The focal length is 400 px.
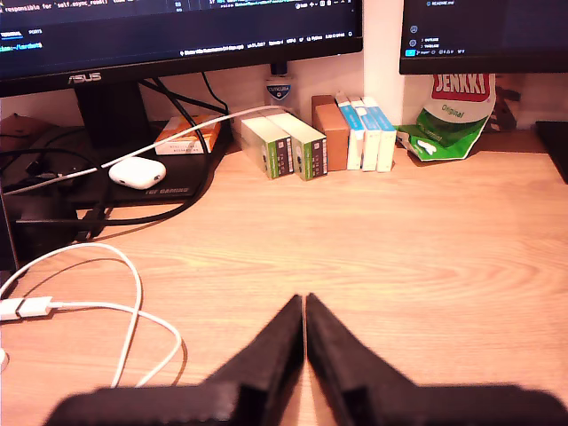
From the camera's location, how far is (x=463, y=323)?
0.279m

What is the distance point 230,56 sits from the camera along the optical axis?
0.474 meters

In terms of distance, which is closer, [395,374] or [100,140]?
[395,374]

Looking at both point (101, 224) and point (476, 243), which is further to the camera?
point (101, 224)

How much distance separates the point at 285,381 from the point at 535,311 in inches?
10.16

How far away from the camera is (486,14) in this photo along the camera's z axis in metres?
0.409

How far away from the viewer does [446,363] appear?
0.253 m

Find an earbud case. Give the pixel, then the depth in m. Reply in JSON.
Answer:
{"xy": [138, 171], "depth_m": 0.460}

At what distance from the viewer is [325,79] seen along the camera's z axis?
0.587m

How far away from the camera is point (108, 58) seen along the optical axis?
440 millimetres

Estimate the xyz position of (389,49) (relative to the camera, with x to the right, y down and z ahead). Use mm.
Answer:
(129, -234, 548)

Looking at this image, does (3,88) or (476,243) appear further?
(3,88)

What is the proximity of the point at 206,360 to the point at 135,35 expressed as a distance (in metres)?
0.359

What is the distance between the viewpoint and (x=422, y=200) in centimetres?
42.6

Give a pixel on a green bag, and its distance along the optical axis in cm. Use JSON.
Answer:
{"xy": [448, 120], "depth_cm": 53.7}

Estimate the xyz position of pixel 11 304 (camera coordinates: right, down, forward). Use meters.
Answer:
(-0.216, 0.064, 0.309)

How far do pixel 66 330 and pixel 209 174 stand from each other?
26.6 centimetres

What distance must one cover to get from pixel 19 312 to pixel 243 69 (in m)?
0.417

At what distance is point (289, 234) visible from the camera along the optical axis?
1.275 feet
